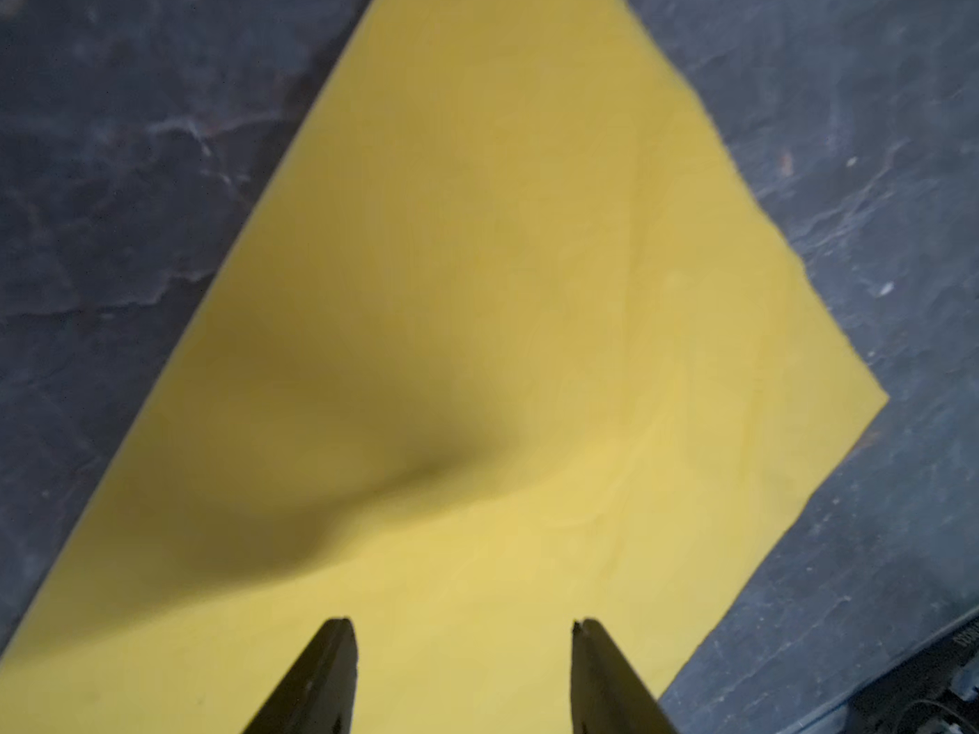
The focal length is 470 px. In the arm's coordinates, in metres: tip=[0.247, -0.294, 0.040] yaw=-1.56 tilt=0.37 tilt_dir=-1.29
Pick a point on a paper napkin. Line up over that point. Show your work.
Paper napkin: at (505, 268)
Where the gripper would land: (417, 558)
Offset right in the picture ~ 0.021 m
Offset up in the picture ~ 0.066 m
Picture right, in the arm's axes = (cos(yaw), sin(yaw)) = (cos(-1.56), sin(-1.56)) = (0.011, -1.000)
Picture up, in the arm's axes = (-sin(yaw), cos(yaw)) = (1.000, 0.011)
Move = offset right * picture right + offset up * picture up = 0.021 * (0.011, -1.000) + 0.066 * (1.000, 0.011) = (0.066, -0.020) m
New position = tip + move = (0.247, -0.294) + (0.066, -0.020) = (0.313, -0.314) m
Length of the move = sqrt(0.066**2 + (-0.020)**2) = 0.069 m
Lined up before moving (within 0.02 m)? 0.069 >= 0.02, so no
